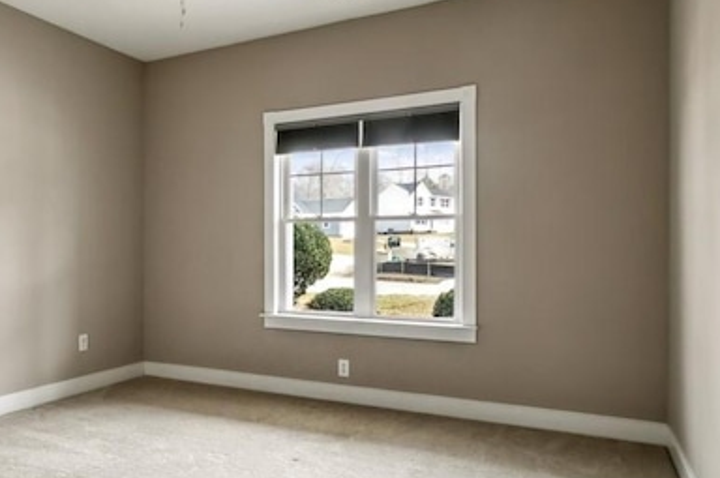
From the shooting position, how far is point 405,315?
445 cm

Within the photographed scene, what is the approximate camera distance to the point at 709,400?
2562 millimetres

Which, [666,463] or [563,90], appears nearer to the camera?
[666,463]

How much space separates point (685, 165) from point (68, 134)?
3982 millimetres

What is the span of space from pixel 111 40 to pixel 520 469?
4.16 meters

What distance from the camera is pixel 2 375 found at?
3.84m

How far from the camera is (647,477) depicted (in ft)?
10.5

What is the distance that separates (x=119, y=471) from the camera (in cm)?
293

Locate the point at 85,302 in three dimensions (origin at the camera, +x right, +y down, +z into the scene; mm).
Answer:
(-2168, 504, 4565)

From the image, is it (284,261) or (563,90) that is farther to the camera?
(284,261)

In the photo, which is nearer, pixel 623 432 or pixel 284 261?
pixel 623 432

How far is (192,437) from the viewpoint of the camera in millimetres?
3522

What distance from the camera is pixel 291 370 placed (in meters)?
4.67

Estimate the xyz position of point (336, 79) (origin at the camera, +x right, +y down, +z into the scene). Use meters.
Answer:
(-0.19, -1.18, 4.59)

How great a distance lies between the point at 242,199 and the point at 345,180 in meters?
0.86

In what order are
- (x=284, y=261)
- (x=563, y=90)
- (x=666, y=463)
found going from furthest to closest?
(x=284, y=261), (x=563, y=90), (x=666, y=463)

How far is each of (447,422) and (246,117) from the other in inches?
108

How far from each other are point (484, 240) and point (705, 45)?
5.75 ft

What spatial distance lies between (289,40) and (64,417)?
10.5ft

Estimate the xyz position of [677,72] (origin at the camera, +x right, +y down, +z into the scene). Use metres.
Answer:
(1.61, -0.86, 3.47)

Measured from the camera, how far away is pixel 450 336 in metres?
4.19

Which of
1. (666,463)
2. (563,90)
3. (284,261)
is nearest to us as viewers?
(666,463)

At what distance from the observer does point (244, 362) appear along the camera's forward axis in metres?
4.82
